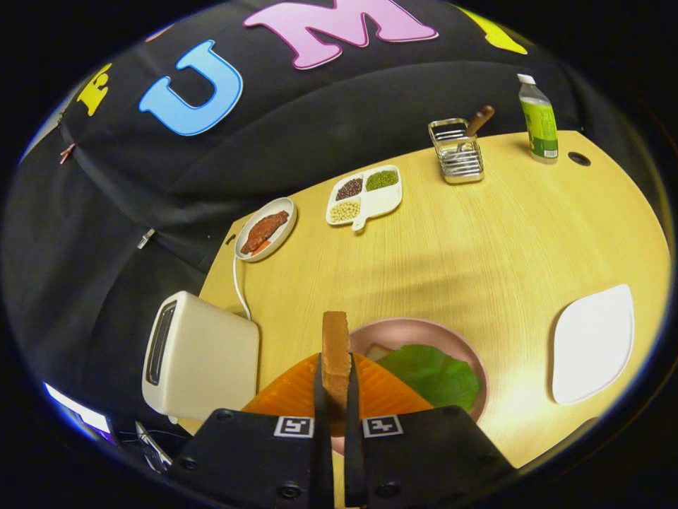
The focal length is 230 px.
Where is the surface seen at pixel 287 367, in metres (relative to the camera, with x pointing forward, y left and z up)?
(0.285, 0.072, -0.181)

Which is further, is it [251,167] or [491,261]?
[251,167]

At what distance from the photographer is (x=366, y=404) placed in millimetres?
81

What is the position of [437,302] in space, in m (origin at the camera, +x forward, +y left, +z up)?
(0.251, -0.117, -0.065)

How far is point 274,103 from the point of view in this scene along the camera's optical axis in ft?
1.426

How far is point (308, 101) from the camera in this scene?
43.3 centimetres

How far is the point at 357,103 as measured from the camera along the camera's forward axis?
17.03 inches

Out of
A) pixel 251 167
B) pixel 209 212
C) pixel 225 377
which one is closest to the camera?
pixel 225 377

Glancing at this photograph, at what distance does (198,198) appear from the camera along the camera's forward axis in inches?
28.07

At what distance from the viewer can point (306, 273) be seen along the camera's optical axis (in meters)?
0.402

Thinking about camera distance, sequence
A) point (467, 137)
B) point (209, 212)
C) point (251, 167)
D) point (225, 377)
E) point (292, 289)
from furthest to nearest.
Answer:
point (209, 212)
point (251, 167)
point (292, 289)
point (467, 137)
point (225, 377)

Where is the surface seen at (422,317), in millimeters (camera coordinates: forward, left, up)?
(248, -97, -83)

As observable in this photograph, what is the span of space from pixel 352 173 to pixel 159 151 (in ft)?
2.147

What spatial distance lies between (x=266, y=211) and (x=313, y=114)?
32.4 cm

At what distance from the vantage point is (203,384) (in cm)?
20.7

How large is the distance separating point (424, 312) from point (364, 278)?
108 mm

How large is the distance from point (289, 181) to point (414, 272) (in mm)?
513

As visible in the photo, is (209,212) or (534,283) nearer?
(534,283)

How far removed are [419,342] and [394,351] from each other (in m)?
0.029

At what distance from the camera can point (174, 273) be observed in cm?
81.8

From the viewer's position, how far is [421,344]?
21.4 centimetres

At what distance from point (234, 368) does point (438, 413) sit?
29.2cm
